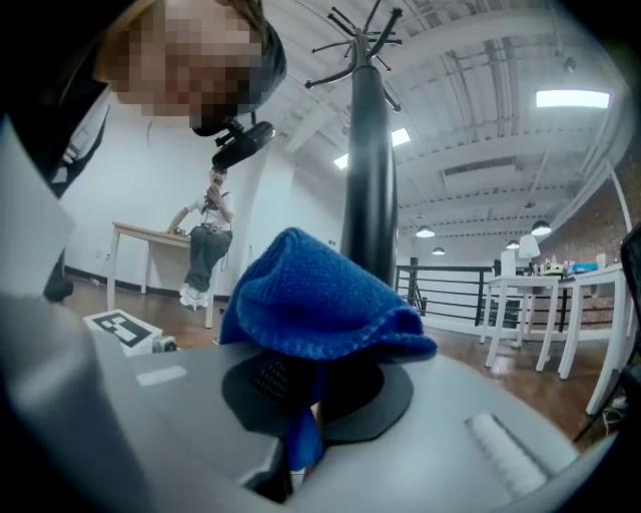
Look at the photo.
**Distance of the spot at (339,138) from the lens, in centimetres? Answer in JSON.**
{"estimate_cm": 232.1}

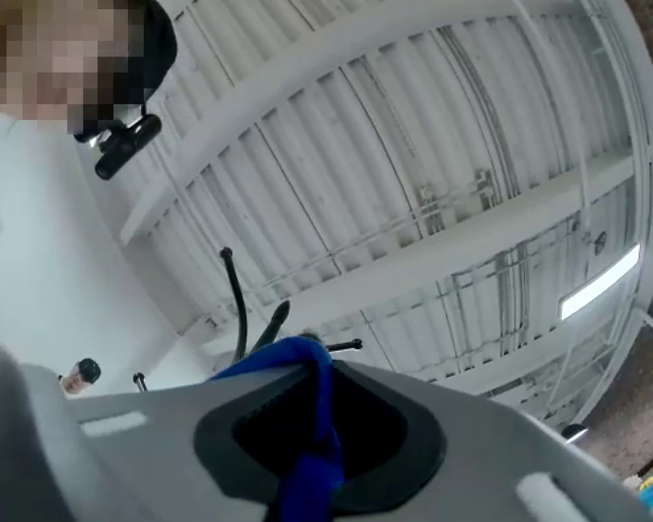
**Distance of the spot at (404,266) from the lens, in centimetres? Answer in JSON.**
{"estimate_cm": 136.6}

